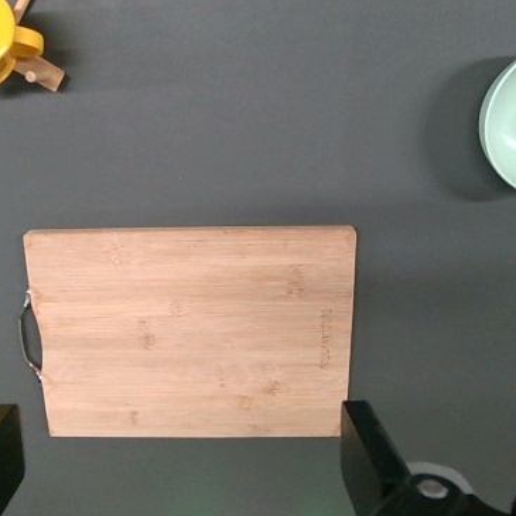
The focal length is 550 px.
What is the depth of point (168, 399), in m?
0.597
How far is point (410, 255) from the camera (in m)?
0.556
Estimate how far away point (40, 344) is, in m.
0.591
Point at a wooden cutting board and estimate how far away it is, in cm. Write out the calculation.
Position in the image: (200, 331)
Opposite edges: (40, 331), (349, 331)
Size in pixels = 349 - 40 = 309 px
Physical size ~ 32.5 cm
Depth = focal length * physical size / size in pixels = 550 * 32.5 / 309 = 57.8 cm
